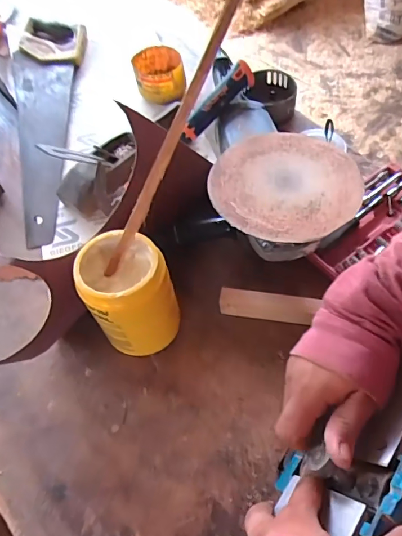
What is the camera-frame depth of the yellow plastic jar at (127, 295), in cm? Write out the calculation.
Edge pixels: (96, 236), (169, 345)
True span parallel to the image plane: about 15.3 cm
Apparent span = sqrt((169 - 96)^2 + (345 - 236)^2) = 131 px
Focal length: about 440 px
Distance = focal length * true span / apparent span = 440 * 15.3 / 131 = 51.4 cm
